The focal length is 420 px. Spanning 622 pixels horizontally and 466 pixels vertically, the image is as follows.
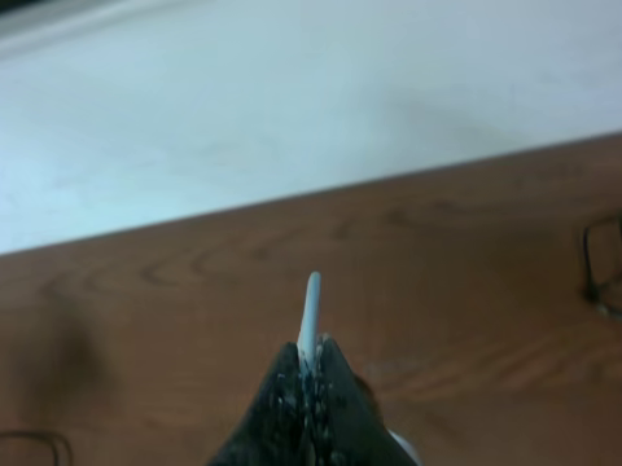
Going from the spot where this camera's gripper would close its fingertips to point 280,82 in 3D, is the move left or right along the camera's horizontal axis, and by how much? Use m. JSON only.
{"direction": "left", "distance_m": 0.036}

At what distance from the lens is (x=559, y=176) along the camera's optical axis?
2.096ft

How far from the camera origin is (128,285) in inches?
27.62

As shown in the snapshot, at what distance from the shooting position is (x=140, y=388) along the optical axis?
597 mm

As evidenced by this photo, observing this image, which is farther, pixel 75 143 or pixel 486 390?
pixel 75 143

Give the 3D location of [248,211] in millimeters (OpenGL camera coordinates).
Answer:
(-110, 38, -733)

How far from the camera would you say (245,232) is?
2.329ft

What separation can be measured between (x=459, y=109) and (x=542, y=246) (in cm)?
22.2

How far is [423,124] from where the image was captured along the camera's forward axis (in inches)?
24.46

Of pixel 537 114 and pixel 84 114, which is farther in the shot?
pixel 537 114

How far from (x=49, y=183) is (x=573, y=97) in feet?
2.627

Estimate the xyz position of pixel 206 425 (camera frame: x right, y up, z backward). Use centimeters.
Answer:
(-13.8, -25.4, -55.0)

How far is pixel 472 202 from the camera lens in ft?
2.125

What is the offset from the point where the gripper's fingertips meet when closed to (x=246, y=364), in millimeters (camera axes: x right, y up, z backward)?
(-86, -149, -489)

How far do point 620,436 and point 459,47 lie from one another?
0.475 meters

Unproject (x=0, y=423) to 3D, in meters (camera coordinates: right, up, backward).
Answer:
(-0.468, -0.288, -0.614)

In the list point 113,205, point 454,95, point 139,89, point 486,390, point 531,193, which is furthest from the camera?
point 113,205

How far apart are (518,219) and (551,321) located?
0.155 meters

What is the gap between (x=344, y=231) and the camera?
669 millimetres

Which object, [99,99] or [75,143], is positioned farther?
[75,143]

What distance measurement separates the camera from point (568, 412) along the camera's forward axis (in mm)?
474

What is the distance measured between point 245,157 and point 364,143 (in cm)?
18.3

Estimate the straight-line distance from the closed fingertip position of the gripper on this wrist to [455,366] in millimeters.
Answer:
485

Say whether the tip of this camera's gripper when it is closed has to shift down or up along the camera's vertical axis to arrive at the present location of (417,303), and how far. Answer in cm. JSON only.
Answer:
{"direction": "down", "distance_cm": 6.2}

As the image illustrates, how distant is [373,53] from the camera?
0.524 m

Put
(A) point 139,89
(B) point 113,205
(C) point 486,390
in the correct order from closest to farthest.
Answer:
(C) point 486,390 < (A) point 139,89 < (B) point 113,205

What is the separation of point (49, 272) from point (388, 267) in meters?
0.613
